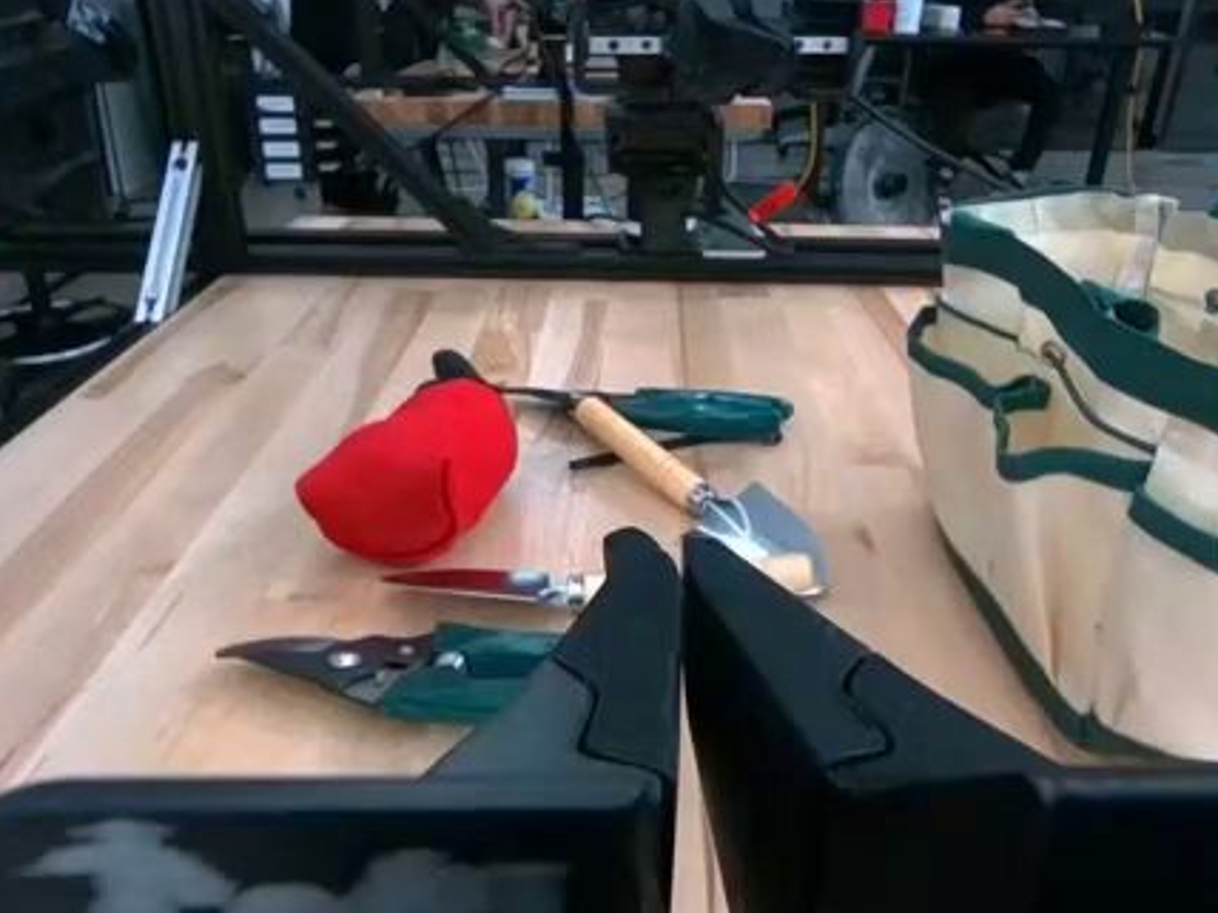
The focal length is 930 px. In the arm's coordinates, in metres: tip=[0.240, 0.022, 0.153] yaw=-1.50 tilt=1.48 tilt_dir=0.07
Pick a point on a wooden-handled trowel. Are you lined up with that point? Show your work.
Wooden-handled trowel: pixel (681, 493)
Going straight down, the gripper lands: below the image
Error right in the image ≈ 0.020 m
Error up in the image ≈ 0.291 m
Image right, in the arm's axes = (cos(yaw), sin(yaw)) = (cos(-1.50), sin(-1.50)) = (0.071, -0.997)
Image up, in the arm's axes = (-sin(yaw), cos(yaw)) = (0.997, 0.071)
Move = error right × image right + error up × image up = 0.020 × (0.071, -0.997) + 0.291 × (0.997, 0.071) = (0.292, 0.001) m
Target = tip + move = (0.240, 0.022) + (0.292, 0.001) = (0.532, 0.023) m
Length of the move = √(0.292² + 0.001²) = 0.292 m
Lined up (within 0.02 m)? 0.292 ≥ 0.02, so no
